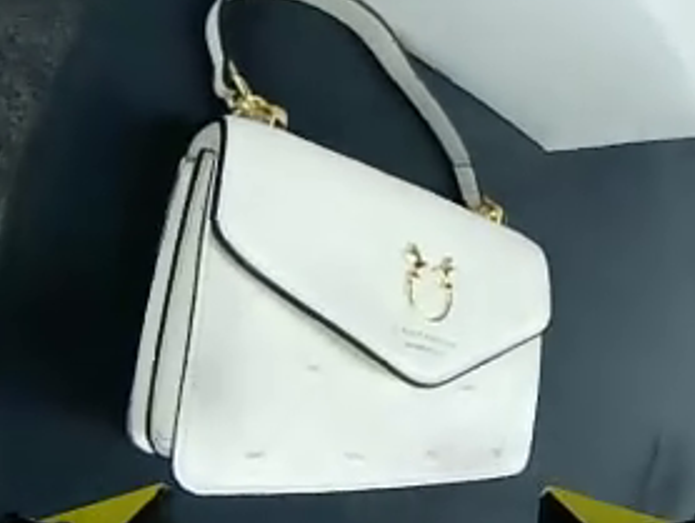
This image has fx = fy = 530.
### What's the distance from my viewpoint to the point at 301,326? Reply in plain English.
The camera is separated from the point at 301,326 by 18.9 cm.

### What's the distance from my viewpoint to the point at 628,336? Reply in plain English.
The camera is separated from the point at 628,336 by 47.6 cm.

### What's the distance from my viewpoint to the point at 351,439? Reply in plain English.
The camera is separated from the point at 351,439 by 19.9 cm.

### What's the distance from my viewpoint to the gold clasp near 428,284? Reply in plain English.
The camera is separated from the gold clasp near 428,284 by 22.2 cm.

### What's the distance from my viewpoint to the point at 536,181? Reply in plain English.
The camera is separated from the point at 536,181 by 37.8 cm.

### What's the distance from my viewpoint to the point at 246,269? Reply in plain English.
The camera is separated from the point at 246,269 by 17.7 cm.

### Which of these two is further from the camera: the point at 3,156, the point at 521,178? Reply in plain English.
Of the point at 3,156 and the point at 521,178, the one sitting further away is the point at 521,178.

